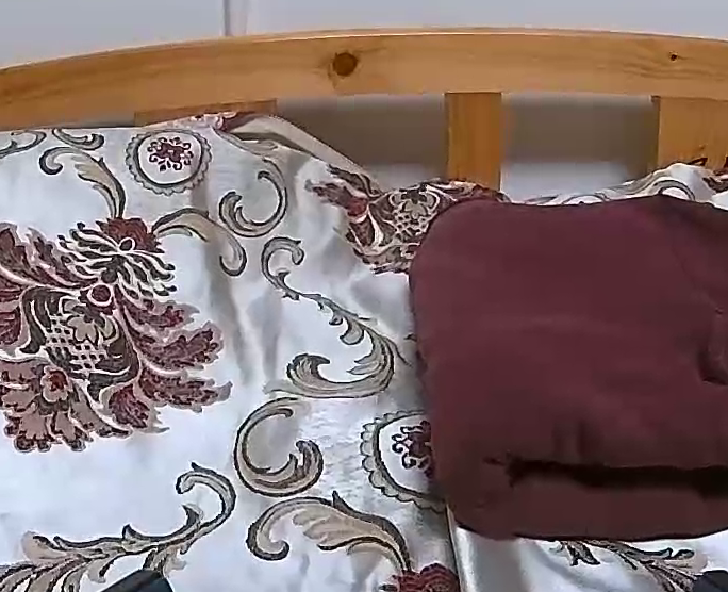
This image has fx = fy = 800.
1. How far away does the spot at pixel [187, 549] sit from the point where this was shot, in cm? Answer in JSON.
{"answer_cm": 32.3}
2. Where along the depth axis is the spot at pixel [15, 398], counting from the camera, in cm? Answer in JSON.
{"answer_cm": 36.6}
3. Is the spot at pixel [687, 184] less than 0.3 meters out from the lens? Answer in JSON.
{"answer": false}
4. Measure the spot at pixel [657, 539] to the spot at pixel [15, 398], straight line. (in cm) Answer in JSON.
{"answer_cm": 31.4}
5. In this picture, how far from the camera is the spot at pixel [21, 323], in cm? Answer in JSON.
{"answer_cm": 39.5}
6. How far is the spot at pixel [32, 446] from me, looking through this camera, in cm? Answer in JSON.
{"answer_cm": 34.9}
